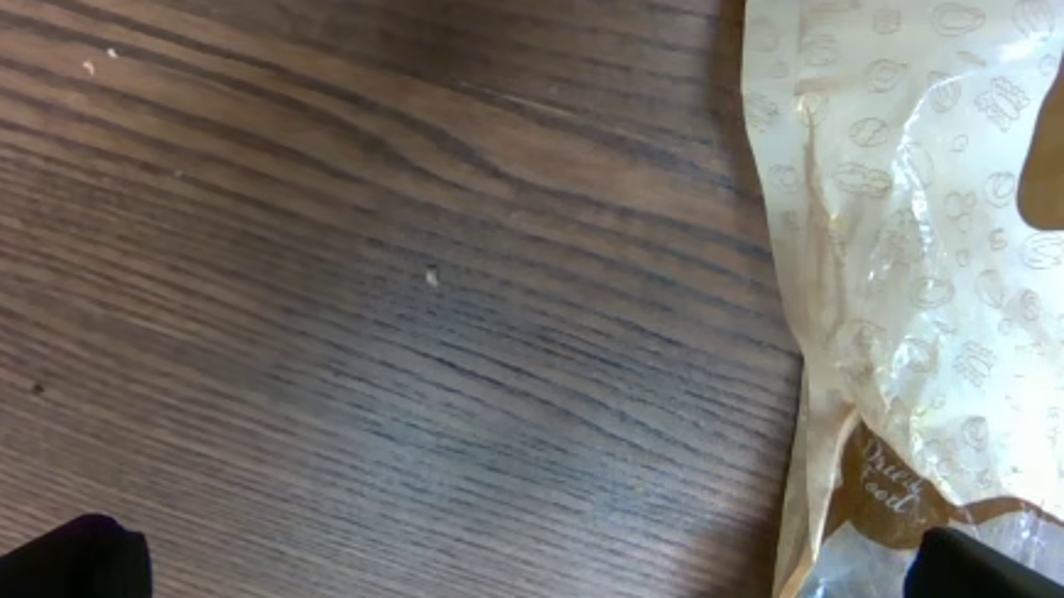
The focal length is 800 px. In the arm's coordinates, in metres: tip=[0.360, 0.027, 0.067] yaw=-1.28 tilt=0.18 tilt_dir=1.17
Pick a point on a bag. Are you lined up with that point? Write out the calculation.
Bag: at (1023, 15)
Spot straight below the gripper: (561, 329)
Error right in the image ≈ 0.065 m
Error up in the image ≈ 0.063 m
Image right, in the arm's axes = (cos(yaw), sin(yaw)) = (cos(-1.28), sin(-1.28)) = (0.287, -0.958)
Image up, in the arm's axes = (-sin(yaw), cos(yaw)) = (0.958, 0.287)
Move = error right × image right + error up × image up = 0.065 × (0.287, -0.958) + 0.063 × (0.958, 0.287) = (0.079, -0.044) m
Target = tip + move = (0.360, 0.027) + (0.079, -0.044) = (0.439, -0.017) m
Length of the move = √(0.079² + (-0.044)²) = 0.090 m
Lined up (within 0.02 m)? 0.090 ≥ 0.02, so no
